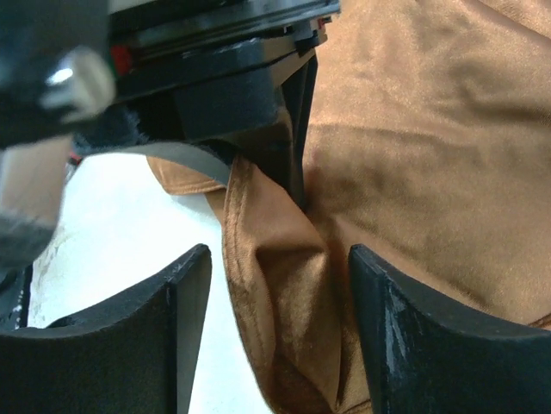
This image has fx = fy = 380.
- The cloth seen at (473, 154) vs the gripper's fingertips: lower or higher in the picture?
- higher
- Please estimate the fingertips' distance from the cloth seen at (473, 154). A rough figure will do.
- 4in
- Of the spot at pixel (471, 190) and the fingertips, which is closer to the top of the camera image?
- the spot at pixel (471, 190)
